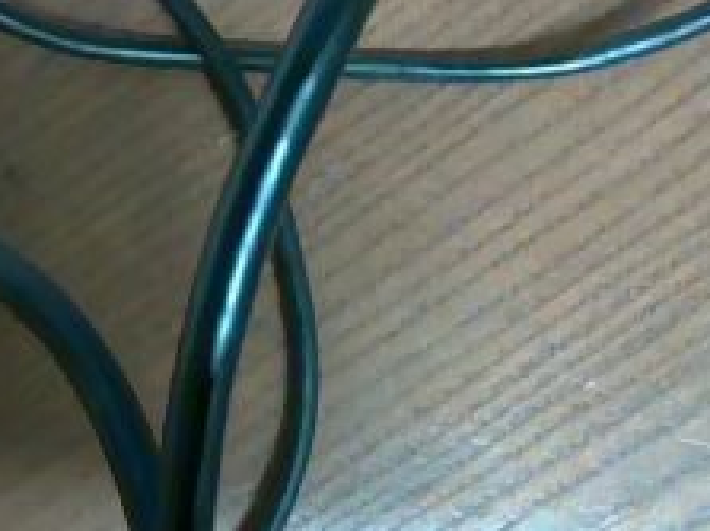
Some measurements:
- the surface at [297, 344] depth estimate (meters): 0.181
- the surface at [460, 405] range from camera (meters): 0.185
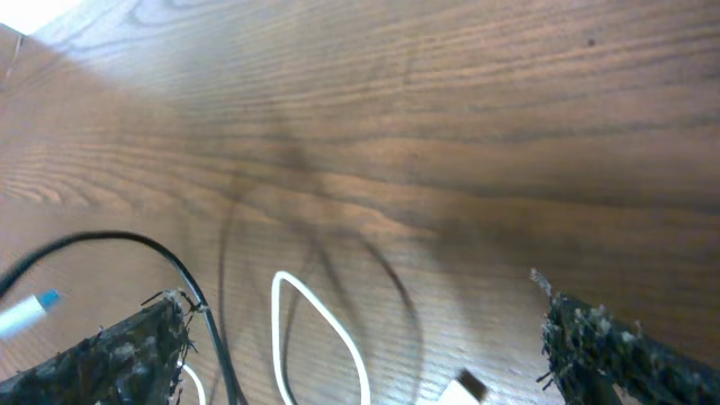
- the surface at [83, 290] depth estimate (meters): 0.332
- the surface at [248, 149] range from camera (meters): 0.261
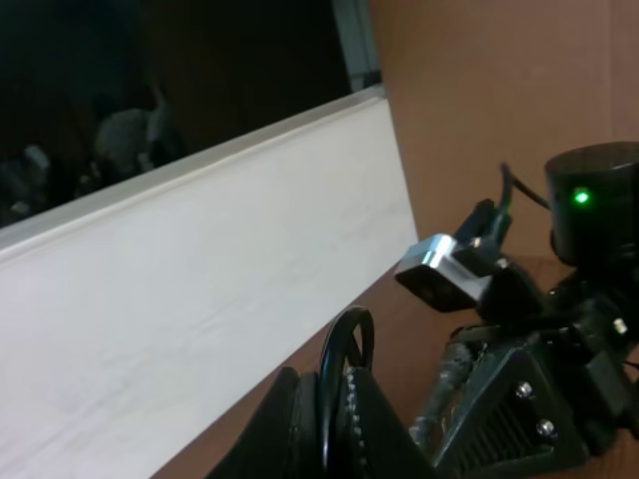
- the surface at [81, 218] depth estimate (meters): 0.522
- the surface at [389, 35] range from camera (meters): 0.863
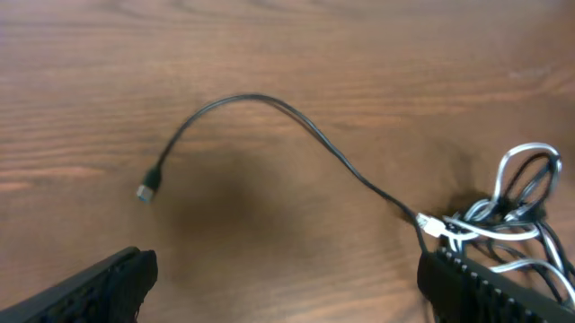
- the surface at [125, 113] depth estimate (meters): 0.311
- the surface at [338, 17] range from camera (meters): 0.441
